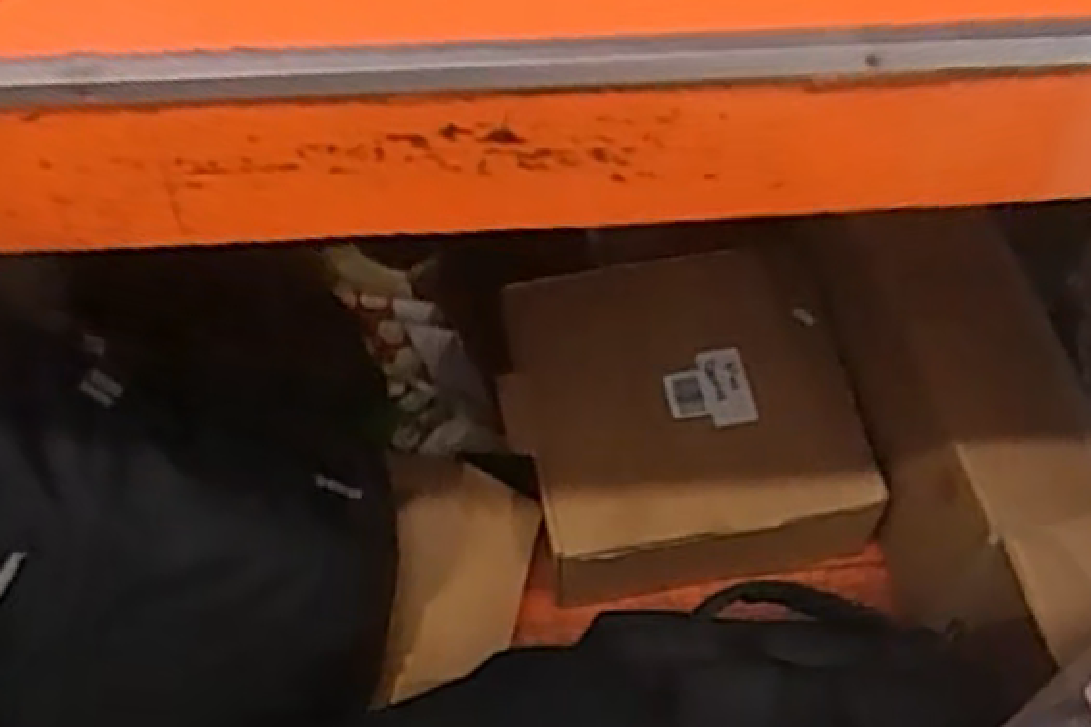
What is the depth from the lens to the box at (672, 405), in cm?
99.2
